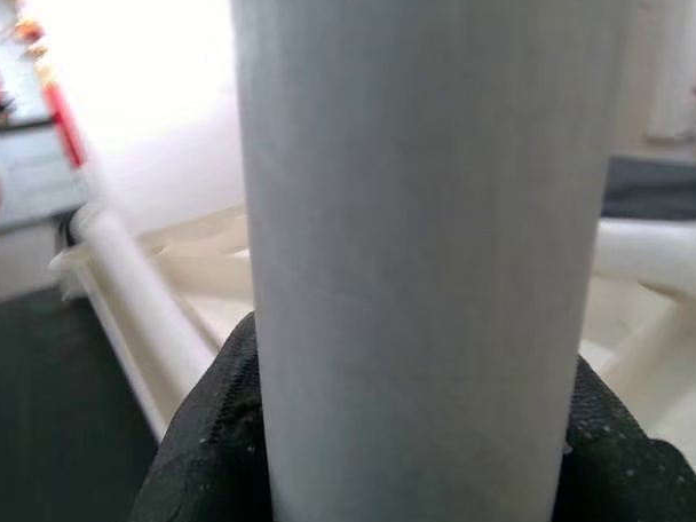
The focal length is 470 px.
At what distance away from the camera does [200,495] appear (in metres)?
0.06

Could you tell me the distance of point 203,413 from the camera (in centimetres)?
6.2

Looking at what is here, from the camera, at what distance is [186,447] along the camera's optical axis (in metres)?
0.06

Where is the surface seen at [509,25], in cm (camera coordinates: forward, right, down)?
(4.6, 1.6, -2.3)

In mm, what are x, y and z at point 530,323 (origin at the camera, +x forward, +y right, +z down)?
(55, 22, 7)

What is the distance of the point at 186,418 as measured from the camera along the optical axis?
62mm

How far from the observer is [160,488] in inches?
2.18

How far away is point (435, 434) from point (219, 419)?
28 mm

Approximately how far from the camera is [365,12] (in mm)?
46

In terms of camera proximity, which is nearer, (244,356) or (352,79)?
(352,79)

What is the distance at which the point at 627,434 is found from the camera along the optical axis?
0.06 metres

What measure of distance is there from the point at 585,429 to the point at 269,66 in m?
0.06

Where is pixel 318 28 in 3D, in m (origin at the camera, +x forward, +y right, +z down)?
(0.049, -0.003, -0.025)

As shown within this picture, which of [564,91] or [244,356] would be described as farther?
[244,356]

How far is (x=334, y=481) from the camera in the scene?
0.177 ft

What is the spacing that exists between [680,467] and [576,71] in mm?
50

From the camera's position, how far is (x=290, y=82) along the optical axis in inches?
2.06

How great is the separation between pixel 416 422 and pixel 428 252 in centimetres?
1.9
